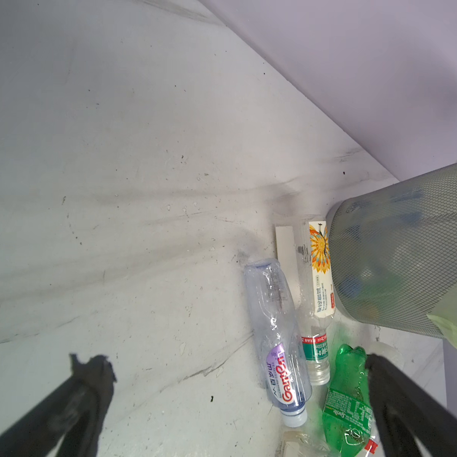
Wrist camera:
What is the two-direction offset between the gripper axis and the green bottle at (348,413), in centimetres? Right by 14.3 cm; down by 28.1 cm.
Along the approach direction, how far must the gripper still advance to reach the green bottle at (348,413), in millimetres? 138 mm.
